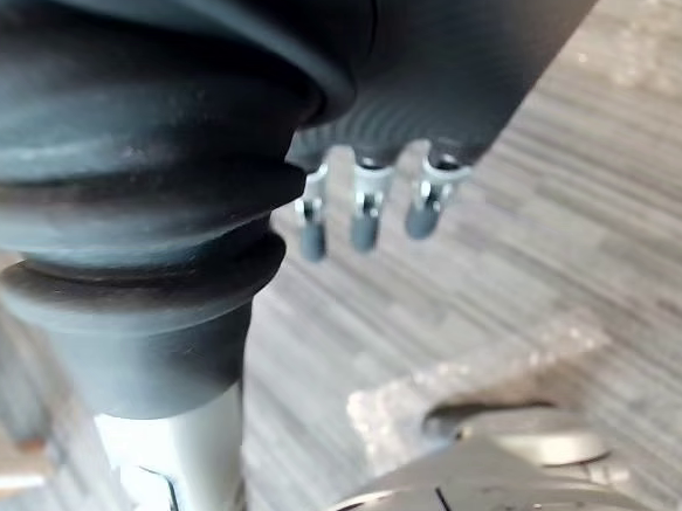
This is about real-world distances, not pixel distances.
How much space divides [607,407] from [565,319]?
12.3cm

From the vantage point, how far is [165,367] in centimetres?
7.6

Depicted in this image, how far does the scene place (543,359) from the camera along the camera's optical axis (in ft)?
1.679

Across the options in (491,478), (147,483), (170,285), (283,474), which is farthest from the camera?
(283,474)

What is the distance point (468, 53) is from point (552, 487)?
254 mm

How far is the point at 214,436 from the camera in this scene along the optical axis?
0.121m

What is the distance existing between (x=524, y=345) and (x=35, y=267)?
57.8 centimetres

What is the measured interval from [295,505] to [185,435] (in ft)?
2.108

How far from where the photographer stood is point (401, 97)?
82 millimetres

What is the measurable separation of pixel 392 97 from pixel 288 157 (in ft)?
0.175

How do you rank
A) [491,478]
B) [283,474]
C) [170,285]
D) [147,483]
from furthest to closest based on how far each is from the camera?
1. [283,474]
2. [491,478]
3. [147,483]
4. [170,285]

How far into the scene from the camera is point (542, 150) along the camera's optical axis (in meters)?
0.562

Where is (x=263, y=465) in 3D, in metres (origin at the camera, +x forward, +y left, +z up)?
(0.653, 0.148, -0.404)

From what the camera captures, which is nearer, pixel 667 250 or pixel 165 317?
pixel 165 317

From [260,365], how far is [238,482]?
0.575 metres

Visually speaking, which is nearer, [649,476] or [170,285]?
[170,285]

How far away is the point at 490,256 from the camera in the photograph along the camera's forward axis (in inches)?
22.11

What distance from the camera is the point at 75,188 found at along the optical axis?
53mm

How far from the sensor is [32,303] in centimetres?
6.4

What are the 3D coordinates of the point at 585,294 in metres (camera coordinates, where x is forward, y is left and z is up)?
(0.508, -0.343, -0.055)

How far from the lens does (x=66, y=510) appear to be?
0.831m

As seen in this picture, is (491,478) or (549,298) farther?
(549,298)

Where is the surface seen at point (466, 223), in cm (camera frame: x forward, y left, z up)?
(58.4, -20.2, 5.0)
